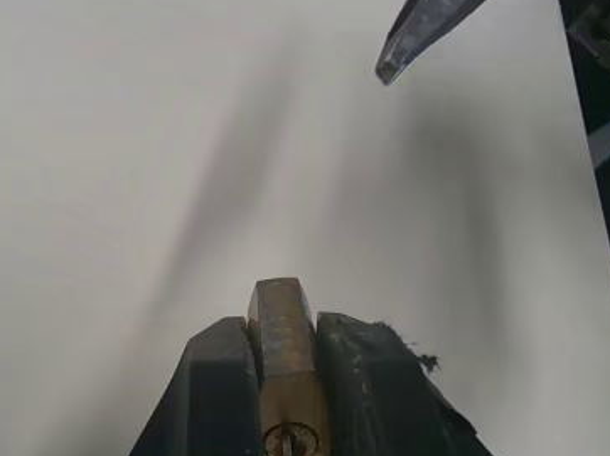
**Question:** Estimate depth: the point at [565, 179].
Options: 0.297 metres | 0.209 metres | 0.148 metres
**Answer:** 0.297 metres

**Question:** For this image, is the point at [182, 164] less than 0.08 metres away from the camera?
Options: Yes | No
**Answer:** No

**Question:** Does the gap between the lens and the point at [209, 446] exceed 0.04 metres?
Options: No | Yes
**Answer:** Yes

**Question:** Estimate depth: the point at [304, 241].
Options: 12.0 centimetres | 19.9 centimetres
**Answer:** 19.9 centimetres

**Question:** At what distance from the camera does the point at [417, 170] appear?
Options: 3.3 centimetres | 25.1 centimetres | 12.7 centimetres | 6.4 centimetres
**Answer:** 25.1 centimetres

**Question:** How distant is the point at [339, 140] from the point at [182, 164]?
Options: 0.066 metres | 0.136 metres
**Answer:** 0.066 metres

